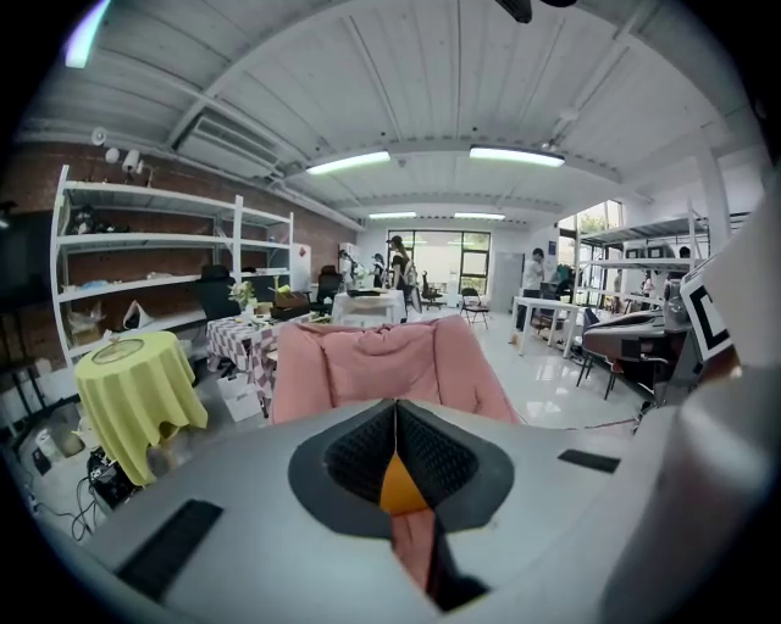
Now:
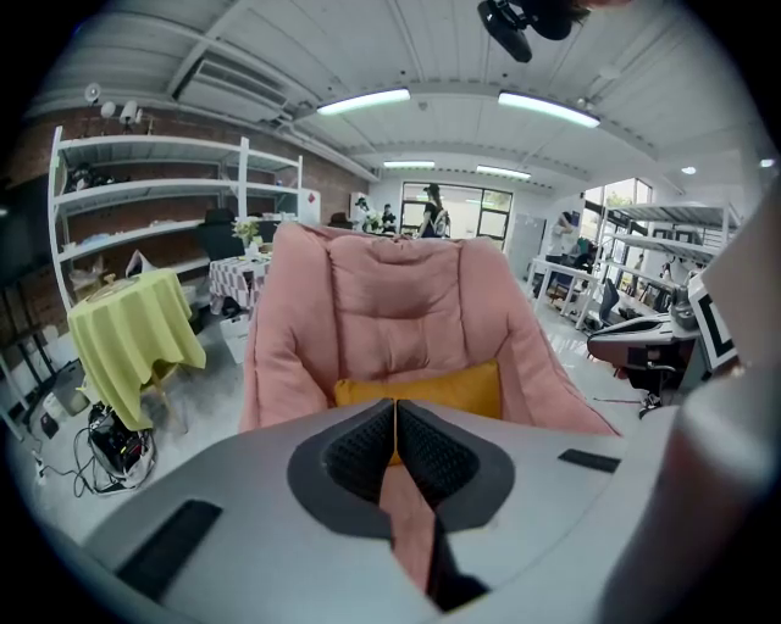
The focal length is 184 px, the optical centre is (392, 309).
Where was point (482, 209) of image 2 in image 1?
[463, 250]
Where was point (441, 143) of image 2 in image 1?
[420, 194]
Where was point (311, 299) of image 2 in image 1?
[313, 395]
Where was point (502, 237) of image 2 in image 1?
[484, 274]
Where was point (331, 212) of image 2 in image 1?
[321, 264]
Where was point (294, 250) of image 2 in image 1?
[296, 352]
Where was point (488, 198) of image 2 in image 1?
[468, 239]
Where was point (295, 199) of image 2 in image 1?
[287, 253]
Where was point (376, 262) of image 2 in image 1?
[363, 356]
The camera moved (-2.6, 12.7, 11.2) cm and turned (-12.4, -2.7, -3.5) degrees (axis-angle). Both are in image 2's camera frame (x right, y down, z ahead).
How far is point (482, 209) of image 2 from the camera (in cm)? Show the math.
Same point in image 1: (463, 250)
Lens distortion: too large to triangulate
Depth by eye ≈ 455.7 cm
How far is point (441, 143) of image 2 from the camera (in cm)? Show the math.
Same point in image 1: (420, 194)
Lens distortion: too large to triangulate
Depth by eye ≈ 303.0 cm
